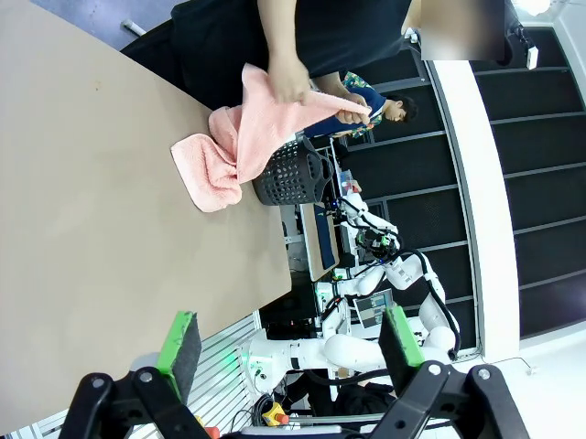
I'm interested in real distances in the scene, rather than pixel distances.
<question>What's the distance between the spot at pixel (22, 73) and the spot at pixel (305, 175)? Reply in plain English.</question>
<answer>About 83.6 cm.</answer>
<question>From this vantage point, how far off is the spot at pixel (519, 340)? Reply in plain English.</question>
<answer>The camera is 395.1 cm from the spot at pixel (519, 340).</answer>
<question>What's the front-to-back distance from the spot at pixel (18, 262) to the spot at pixel (449, 101), relative to the camera? Reply in plain English.</question>
<answer>Roughly 400.1 cm.</answer>
<question>Is the separation between the spot at pixel (22, 73) and the camera under 80 cm?</question>
<answer>yep</answer>
